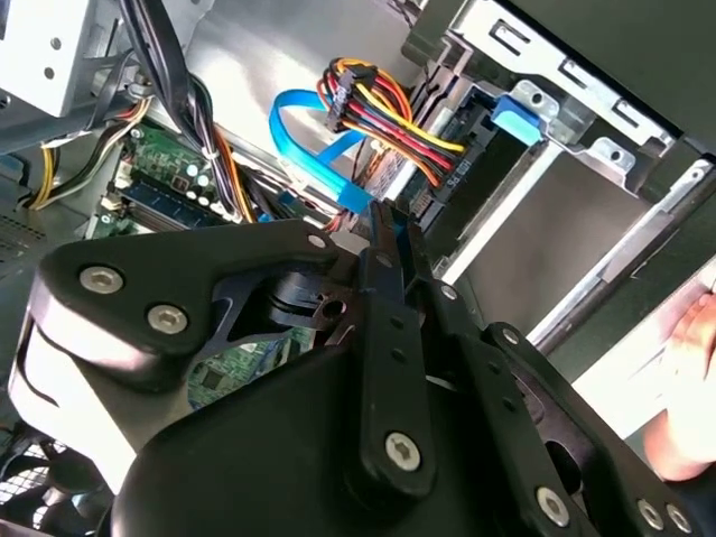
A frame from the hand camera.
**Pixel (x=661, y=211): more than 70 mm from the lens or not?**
Yes

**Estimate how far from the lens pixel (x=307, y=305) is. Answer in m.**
0.114

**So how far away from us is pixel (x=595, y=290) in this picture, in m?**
0.167

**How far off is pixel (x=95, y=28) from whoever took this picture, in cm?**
27.1

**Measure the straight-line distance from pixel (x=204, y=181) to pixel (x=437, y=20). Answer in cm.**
21.8

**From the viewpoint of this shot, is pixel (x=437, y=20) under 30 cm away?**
Yes

